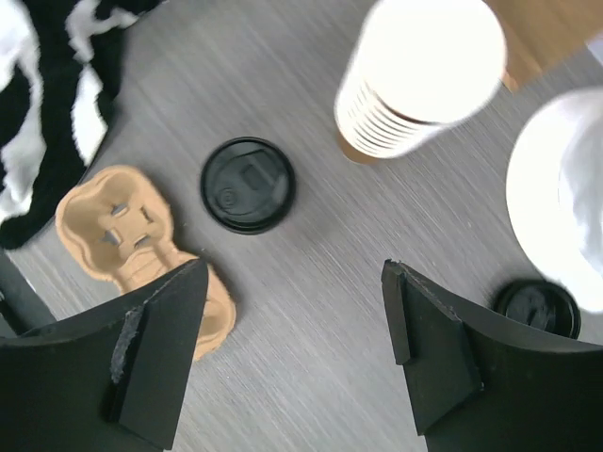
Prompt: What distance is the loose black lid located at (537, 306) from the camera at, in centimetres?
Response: 41.4 cm

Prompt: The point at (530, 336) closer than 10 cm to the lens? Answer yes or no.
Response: yes

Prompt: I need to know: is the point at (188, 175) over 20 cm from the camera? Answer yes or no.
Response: yes

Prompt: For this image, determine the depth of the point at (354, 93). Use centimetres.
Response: 26.7 cm

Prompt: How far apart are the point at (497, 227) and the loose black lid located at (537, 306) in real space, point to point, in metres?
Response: 0.099 m

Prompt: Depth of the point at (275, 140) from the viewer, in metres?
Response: 0.430 m

